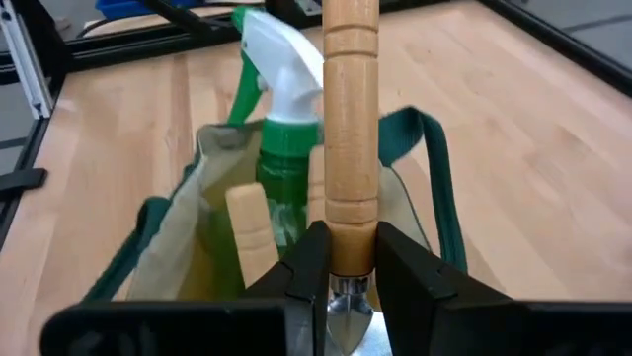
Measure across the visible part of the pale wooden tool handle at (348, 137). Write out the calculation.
Physical size ~ 1.6 cm
Edges: (325, 137), (376, 137)
Size in pixels = 376 - 325 = 51 px
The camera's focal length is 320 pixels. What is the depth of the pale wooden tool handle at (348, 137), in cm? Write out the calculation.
Distance from the camera = focal length * physical size / size in pixels = 320 * 1.6 / 51 = 10.0 cm
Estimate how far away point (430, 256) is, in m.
0.07
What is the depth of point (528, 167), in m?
0.34
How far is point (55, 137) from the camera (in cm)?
40.6
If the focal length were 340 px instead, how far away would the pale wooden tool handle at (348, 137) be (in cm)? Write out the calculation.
Distance from the camera = focal length * physical size / size in pixels = 340 * 1.6 / 51 = 10.7 cm
